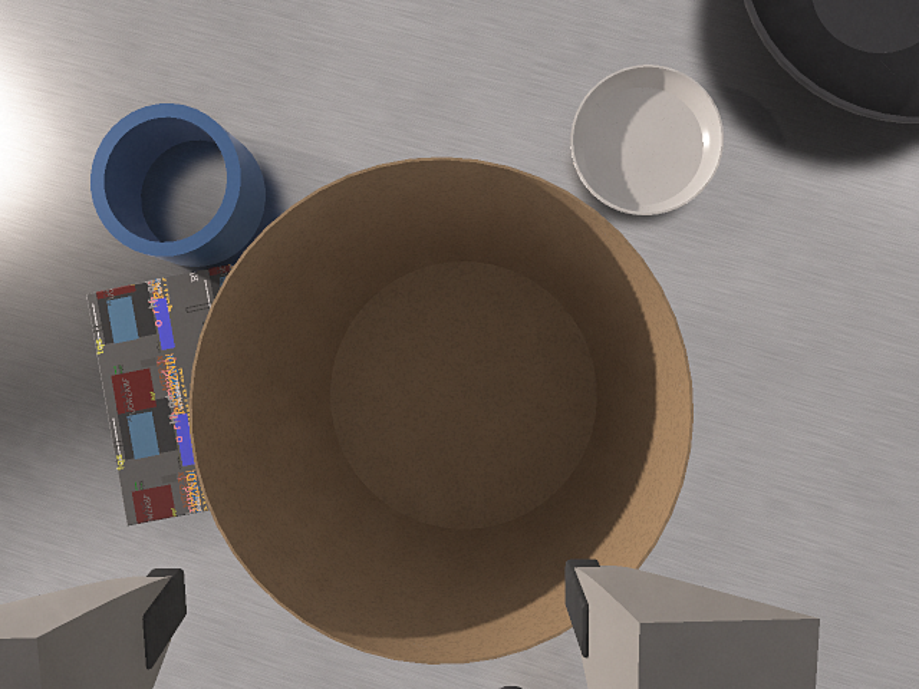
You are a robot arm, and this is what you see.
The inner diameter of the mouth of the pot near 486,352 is 206 mm.
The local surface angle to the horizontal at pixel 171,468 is 0 degrees.
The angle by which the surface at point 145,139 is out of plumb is 0 degrees.
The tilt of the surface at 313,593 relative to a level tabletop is 87 degrees.
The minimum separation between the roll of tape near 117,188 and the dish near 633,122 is 200 mm.
